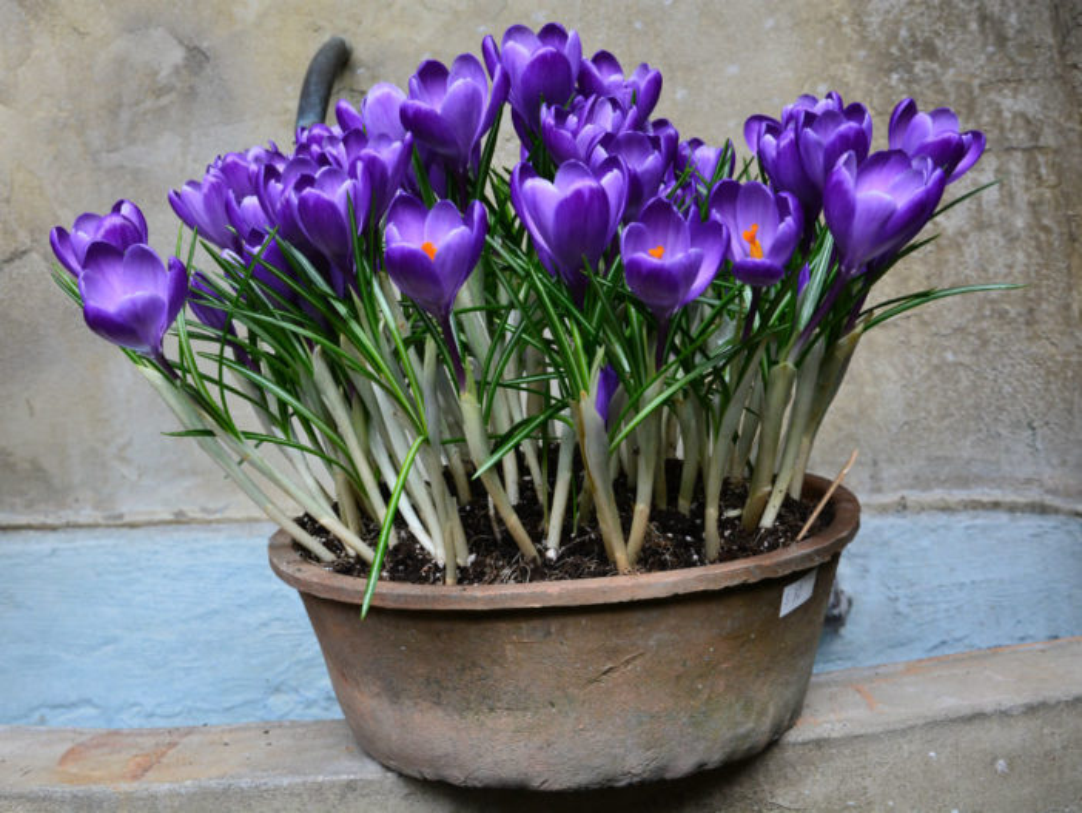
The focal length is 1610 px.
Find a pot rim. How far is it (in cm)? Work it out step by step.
Position in the image: (578, 586)
Opposite edges: (287, 582), (856, 531)
Apparent size = sqrt((856 - 287)^2 + (582 - 531)^2) = 571 px
Actual size ≈ 24.9 cm
Depth = focal length * actual size / apparent size = 1610 * 24.9 / 571 = 70.2 cm
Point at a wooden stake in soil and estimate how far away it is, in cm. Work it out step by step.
Position in the image: (828, 495)
Opposite edges: (797, 540), (857, 449)
Apparent size = sqrt((857 - 797)^2 + (540 - 449)^2) = 109 px
Actual size ≈ 4.9 cm
Depth = focal length * actual size / apparent size = 1610 * 4.9 / 109 = 72.4 cm
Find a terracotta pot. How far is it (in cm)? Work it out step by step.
Position in the image: (575, 667)
Opposite edges: (335, 685), (816, 644)
Apparent size = sqrt((816 - 335)^2 + (685 - 644)^2) = 483 px
Actual size ≈ 21.6 cm
Depth = focal length * actual size / apparent size = 1610 * 21.6 / 483 = 72.0 cm
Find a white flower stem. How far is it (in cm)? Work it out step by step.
Position in the image: (723, 455)
Opposite edges: (706, 559), (760, 349)
Apparent size = sqrt((760 - 706)^2 + (559 - 349)^2) = 217 px
Actual size ≈ 10.0 cm
Depth = focal length * actual size / apparent size = 1610 * 10.0 / 217 = 74.2 cm
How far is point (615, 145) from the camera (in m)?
0.69
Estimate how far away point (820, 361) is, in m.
0.75
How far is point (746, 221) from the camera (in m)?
0.68
